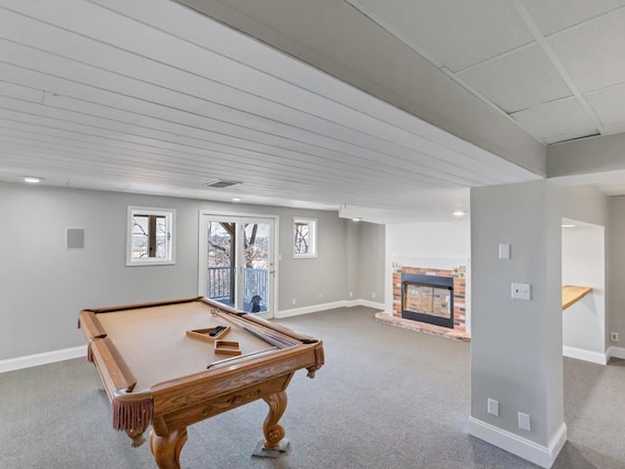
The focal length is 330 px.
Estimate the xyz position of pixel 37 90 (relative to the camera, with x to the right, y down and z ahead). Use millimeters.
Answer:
(-872, -457, 1062)

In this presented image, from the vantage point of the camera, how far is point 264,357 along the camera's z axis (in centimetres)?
205

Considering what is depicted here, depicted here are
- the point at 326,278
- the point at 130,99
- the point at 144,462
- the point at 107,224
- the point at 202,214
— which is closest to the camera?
the point at 130,99

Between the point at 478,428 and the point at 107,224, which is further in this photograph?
the point at 107,224

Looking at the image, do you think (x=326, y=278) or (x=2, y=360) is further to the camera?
(x=326, y=278)

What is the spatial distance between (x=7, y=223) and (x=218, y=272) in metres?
2.88

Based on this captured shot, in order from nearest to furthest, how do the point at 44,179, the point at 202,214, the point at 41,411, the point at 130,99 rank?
1. the point at 130,99
2. the point at 41,411
3. the point at 44,179
4. the point at 202,214

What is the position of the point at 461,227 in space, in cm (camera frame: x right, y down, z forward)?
(261, -11, 582)

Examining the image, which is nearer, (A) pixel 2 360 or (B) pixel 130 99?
(B) pixel 130 99

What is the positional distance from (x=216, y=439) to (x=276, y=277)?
12.7ft

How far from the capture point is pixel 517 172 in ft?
6.88

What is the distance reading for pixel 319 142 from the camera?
156 centimetres

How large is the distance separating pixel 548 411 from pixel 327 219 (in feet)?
17.5

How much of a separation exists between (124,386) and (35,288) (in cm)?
347

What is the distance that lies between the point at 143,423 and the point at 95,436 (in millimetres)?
1597

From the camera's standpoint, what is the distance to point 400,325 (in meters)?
5.97

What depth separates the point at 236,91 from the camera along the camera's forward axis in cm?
103

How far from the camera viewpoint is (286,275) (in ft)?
21.6

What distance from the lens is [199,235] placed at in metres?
5.48

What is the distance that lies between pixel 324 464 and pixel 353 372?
64.6 inches

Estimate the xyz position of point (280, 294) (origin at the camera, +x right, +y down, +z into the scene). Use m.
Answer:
(-0.62, 1.18, 6.50)

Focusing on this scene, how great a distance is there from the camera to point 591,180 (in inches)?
89.2

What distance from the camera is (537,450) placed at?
236 centimetres
